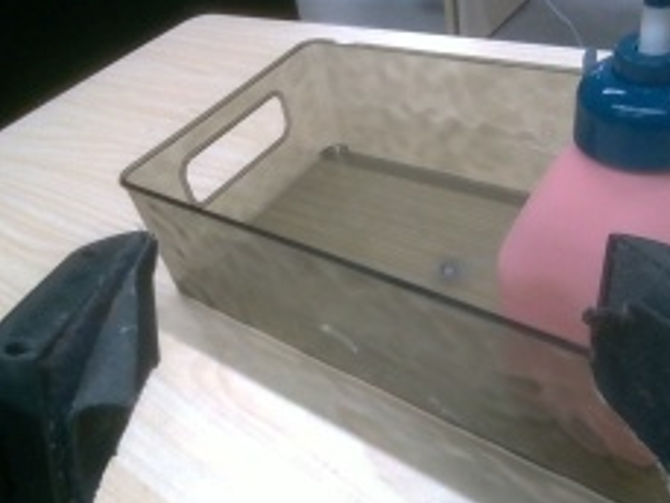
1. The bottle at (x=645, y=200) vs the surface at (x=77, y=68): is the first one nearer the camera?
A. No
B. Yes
B
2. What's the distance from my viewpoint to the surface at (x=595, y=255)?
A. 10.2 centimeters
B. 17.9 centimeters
B
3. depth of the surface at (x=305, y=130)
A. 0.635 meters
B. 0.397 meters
B
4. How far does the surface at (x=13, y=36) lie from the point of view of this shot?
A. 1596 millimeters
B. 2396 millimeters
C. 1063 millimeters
C
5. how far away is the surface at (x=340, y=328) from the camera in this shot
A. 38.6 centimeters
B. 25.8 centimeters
B
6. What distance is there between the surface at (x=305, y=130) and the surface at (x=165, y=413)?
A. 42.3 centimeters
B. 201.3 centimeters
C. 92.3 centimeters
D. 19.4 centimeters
D
